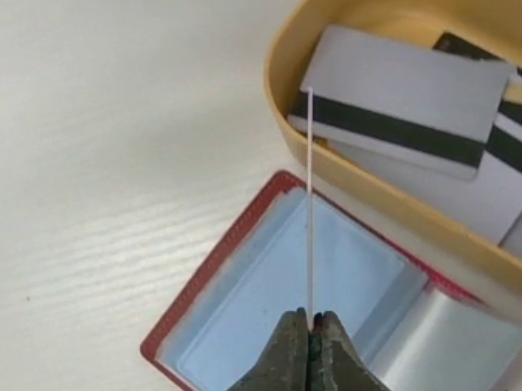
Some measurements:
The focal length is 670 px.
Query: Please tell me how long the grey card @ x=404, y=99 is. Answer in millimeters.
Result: Somewhere around 85 millimeters.
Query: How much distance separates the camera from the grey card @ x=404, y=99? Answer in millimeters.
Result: Approximately 290 millimeters.
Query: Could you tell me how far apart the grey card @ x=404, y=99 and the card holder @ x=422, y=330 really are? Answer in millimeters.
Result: Roughly 100 millimeters in a straight line.
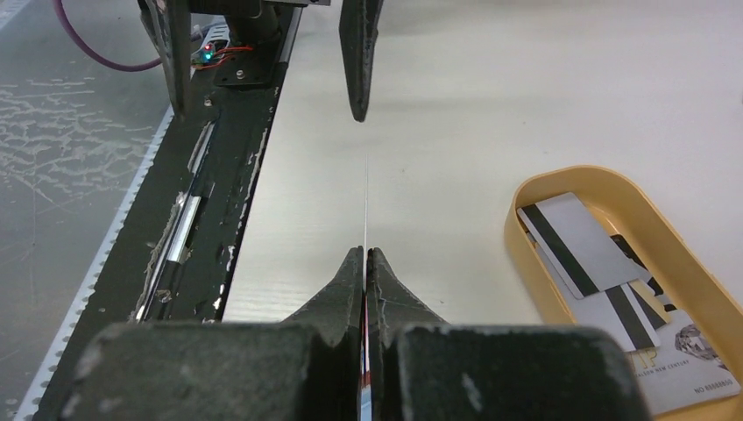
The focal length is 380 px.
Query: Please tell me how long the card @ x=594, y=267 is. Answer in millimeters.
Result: Somewhere around 82 millimeters.
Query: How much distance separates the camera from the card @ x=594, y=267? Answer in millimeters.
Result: Approximately 280 millimeters.
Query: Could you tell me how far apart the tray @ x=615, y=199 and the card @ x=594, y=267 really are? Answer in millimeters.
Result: Roughly 65 millimeters in a straight line.
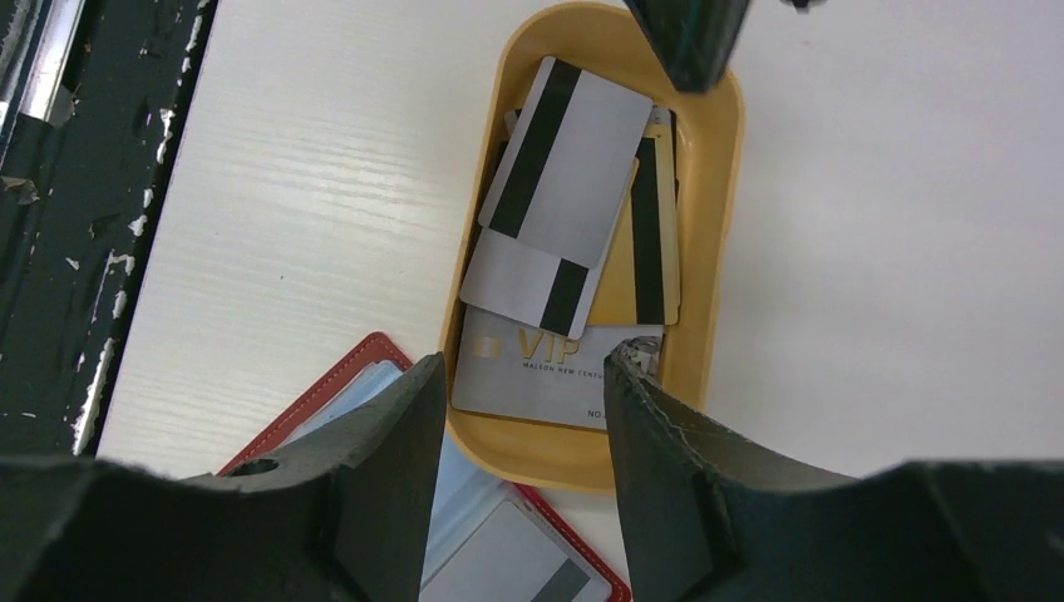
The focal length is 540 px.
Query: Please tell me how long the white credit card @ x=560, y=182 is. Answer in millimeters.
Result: Somewhere around 83 millimeters.
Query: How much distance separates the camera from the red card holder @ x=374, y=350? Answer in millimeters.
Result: Approximately 230 millimeters.
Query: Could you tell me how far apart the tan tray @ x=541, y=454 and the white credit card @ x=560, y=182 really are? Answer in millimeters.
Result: Roughly 117 millimeters in a straight line.
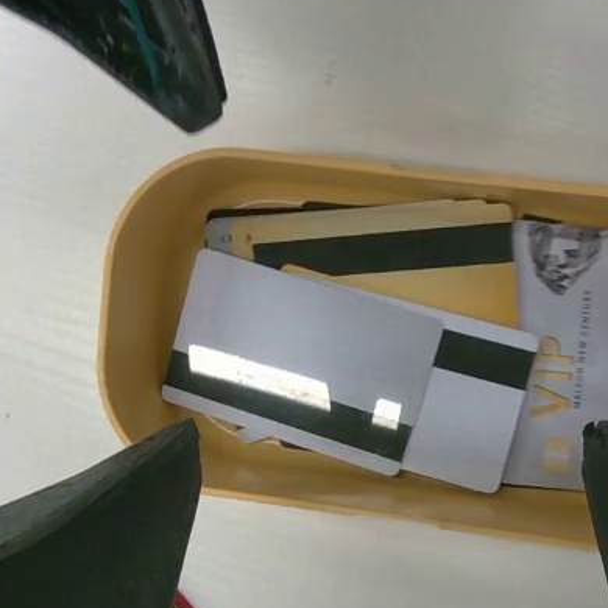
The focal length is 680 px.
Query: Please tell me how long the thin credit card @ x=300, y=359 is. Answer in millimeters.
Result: Somewhere around 85 millimeters.
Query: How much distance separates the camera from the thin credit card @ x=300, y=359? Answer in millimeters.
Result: Approximately 224 millimeters.
